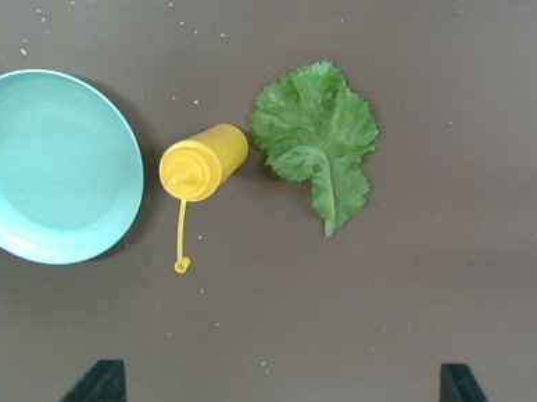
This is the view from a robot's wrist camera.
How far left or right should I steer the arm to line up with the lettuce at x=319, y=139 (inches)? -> 0.4 inches to the right
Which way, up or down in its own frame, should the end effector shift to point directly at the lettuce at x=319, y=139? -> Up
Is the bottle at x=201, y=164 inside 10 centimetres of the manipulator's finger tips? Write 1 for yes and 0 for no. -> 0
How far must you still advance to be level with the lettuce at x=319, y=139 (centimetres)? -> About 37.8 centimetres
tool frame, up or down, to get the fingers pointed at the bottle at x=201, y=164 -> Up
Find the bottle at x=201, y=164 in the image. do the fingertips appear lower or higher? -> Lower
